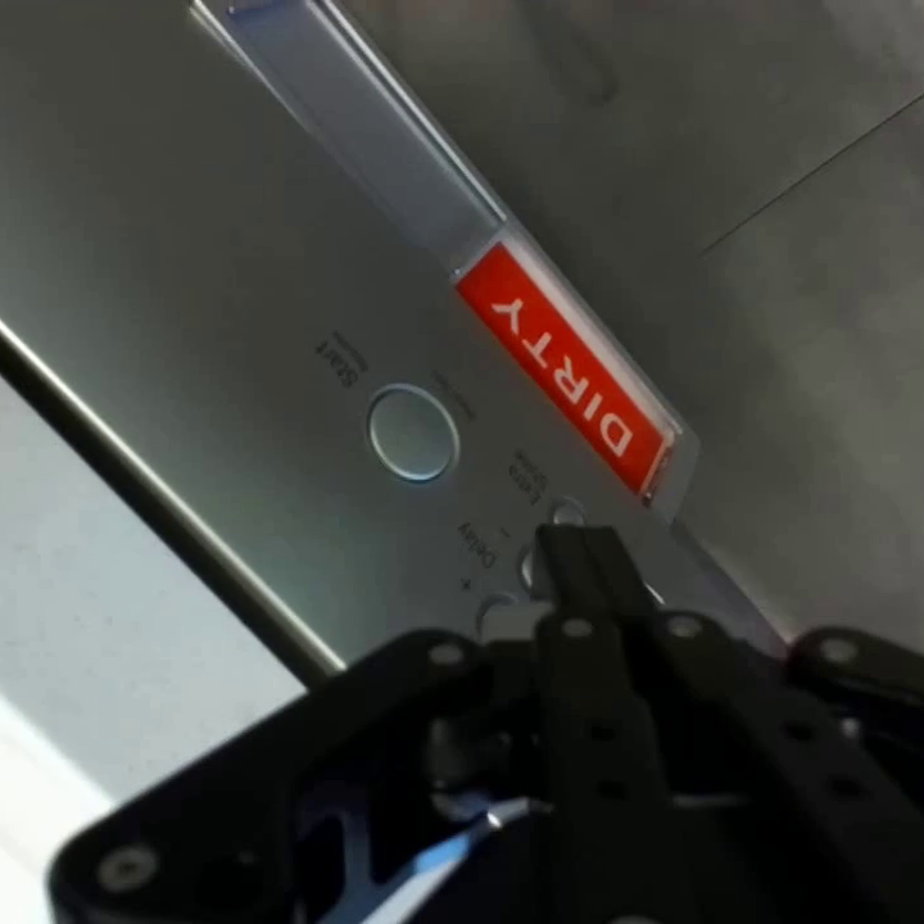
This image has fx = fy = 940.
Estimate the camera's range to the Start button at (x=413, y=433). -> About 7.9 inches
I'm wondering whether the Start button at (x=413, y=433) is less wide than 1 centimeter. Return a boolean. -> False
